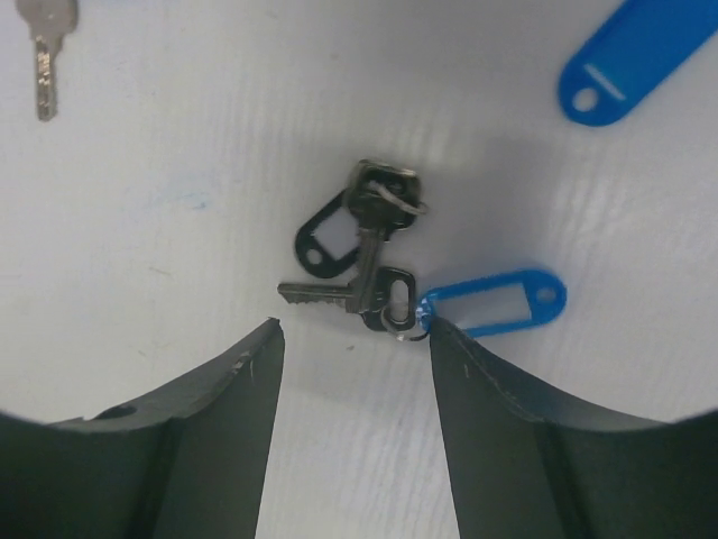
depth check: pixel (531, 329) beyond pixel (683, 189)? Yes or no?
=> Yes
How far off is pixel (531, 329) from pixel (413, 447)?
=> 68 mm
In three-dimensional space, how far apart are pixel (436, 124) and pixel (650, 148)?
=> 60 mm
